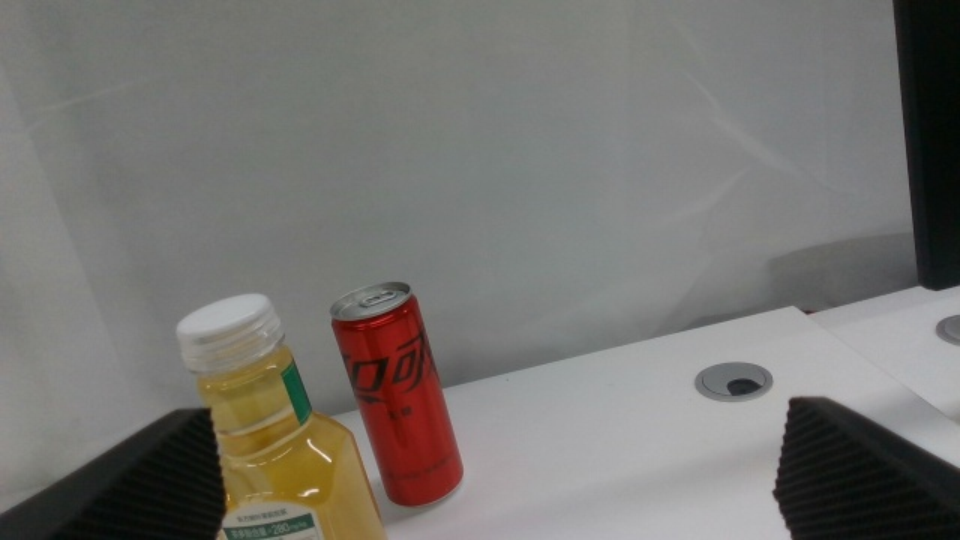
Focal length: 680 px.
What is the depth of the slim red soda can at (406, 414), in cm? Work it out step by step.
Actual span ≈ 15.3 cm
Edge pixels: (366, 287), (434, 501)
Span in the image = √((434 − 366)² + (501 − 287)²) = 225 px
Depth = focal length × actual span ÷ span in the image = 680 × 15.3 ÷ 225 = 46.2 cm
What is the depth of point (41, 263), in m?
0.56
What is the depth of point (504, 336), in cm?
64.4
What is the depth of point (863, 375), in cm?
50.4
